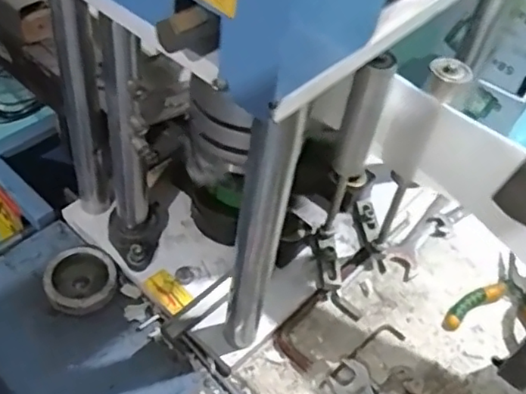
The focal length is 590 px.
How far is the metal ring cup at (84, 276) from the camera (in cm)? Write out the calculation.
Edges: (42, 281), (117, 281)
Physical size ≈ 8.2 cm
Size in the image = 117 − 42 = 75 px
Distance from the camera = focal length × physical size / size in the image = 590 × 8.2 / 75 = 64.5 cm
